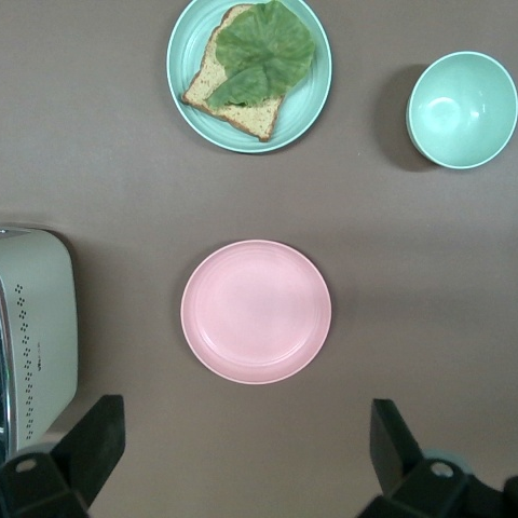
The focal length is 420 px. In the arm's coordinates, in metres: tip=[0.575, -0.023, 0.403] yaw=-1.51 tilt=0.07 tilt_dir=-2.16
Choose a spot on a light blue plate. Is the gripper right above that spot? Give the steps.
Light blue plate: pixel (300, 108)
Where the gripper would land: (249, 270)
Gap right in the image ≈ 0.071 m
Gap up in the image ≈ 0.206 m
Image right, in the arm's axes = (cos(yaw), sin(yaw)) = (cos(-1.51), sin(-1.51)) = (0.061, -0.998)
Image up, in the arm's axes = (-sin(yaw), cos(yaw)) = (0.998, 0.061)
Move = gap right × image right + gap up × image up = 0.071 × (0.061, -0.998) + 0.206 × (0.998, 0.061) = (0.210, -0.058) m
Target = tip + move = (0.575, -0.023) + (0.210, -0.058) = (0.785, -0.081) m
Distance to move = √(0.210² + (-0.058)²) = 0.218 m
Lined up (within 0.02 m)? 0.218 ≥ 0.02, so no
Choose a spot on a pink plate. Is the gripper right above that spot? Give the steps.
Pink plate: pixel (255, 299)
Where the gripper would land: (249, 270)
Gap right in the image ≈ 0.008 m
Gap up in the image ≈ -0.041 m
Image right, in the arm's axes = (cos(yaw), sin(yaw)) = (cos(-1.51), sin(-1.51)) = (0.061, -0.998)
Image up, in the arm's axes = (-sin(yaw), cos(yaw)) = (0.998, 0.061)
Move = gap right × image right + gap up × image up = 0.008 × (0.061, -0.998) + (-0.041) × (0.998, 0.061) = (-0.040, -0.010) m
Target = tip + move = (0.575, -0.023) + (-0.040, -0.010) = (0.535, -0.033) m
Distance to move = √((-0.040)² + (-0.010)²) = 0.041 m
Lined up (within 0.02 m)? 0.041 ≥ 0.02, so no
